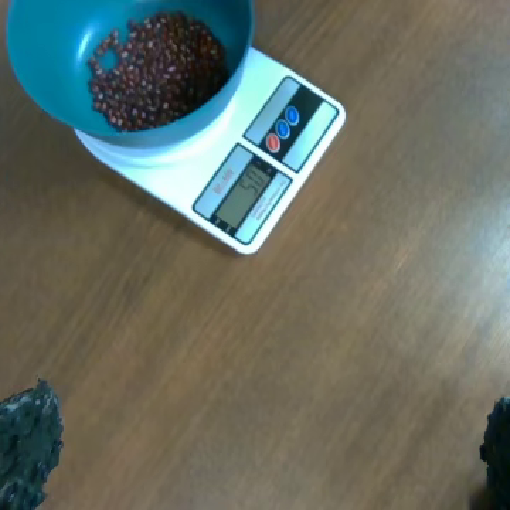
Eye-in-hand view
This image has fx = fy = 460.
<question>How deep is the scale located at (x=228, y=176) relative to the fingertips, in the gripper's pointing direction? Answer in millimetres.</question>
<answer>297</answer>
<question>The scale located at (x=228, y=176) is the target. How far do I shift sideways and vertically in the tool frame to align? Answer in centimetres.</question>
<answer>left 4.3, down 3.5</answer>
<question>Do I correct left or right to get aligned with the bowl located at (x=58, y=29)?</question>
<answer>left</answer>
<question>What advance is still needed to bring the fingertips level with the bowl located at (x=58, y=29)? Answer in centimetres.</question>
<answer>31.8</answer>
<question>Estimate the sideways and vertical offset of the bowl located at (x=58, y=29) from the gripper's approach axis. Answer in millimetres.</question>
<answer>left 170, up 75</answer>
